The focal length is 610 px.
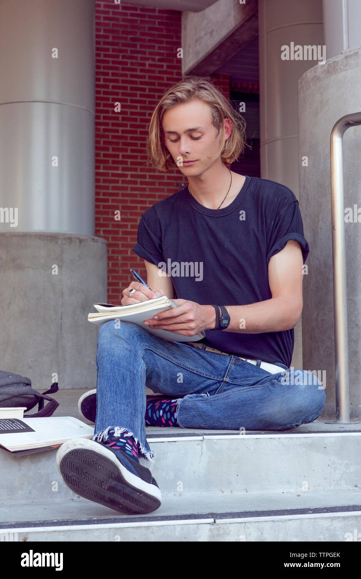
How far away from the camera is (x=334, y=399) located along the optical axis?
90.2 inches

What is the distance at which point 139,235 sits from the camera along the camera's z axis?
231 cm

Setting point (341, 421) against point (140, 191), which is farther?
point (140, 191)

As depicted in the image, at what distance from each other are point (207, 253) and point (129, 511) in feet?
3.15

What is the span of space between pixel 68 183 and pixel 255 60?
3636 millimetres

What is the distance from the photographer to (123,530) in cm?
132

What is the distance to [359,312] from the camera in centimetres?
222

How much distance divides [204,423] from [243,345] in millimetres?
292

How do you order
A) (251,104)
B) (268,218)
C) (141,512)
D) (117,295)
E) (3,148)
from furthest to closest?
(251,104), (117,295), (3,148), (268,218), (141,512)

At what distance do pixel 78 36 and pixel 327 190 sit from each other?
3525 mm

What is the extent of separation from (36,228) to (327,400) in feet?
10.6

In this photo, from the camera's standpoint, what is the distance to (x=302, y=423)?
72.2 inches

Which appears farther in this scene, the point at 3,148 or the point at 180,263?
the point at 3,148

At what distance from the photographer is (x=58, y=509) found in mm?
1554

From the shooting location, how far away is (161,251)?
7.38 ft

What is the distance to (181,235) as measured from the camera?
2.18 m

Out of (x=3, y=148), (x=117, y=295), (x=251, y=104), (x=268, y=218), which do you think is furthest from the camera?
(x=251, y=104)

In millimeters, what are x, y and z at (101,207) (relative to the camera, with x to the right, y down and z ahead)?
(-934, -963, 7227)

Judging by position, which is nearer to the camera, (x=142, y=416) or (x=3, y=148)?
(x=142, y=416)

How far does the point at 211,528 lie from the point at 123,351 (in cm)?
52

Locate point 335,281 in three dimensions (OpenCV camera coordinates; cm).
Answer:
(52, -3, 208)

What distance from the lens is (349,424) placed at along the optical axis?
80.7 inches
